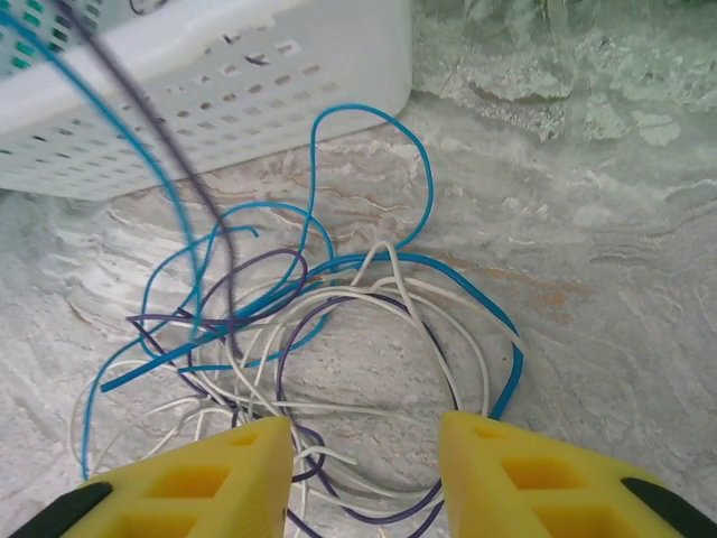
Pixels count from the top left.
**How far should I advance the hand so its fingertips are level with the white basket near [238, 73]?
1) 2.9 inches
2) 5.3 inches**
1) 2.9 inches

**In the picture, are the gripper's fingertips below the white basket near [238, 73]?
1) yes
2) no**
1) yes

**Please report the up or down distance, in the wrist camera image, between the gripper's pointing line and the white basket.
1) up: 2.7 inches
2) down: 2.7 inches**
1) up: 2.7 inches

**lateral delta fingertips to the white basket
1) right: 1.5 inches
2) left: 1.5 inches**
2) left: 1.5 inches

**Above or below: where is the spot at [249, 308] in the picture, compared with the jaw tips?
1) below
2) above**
2) above

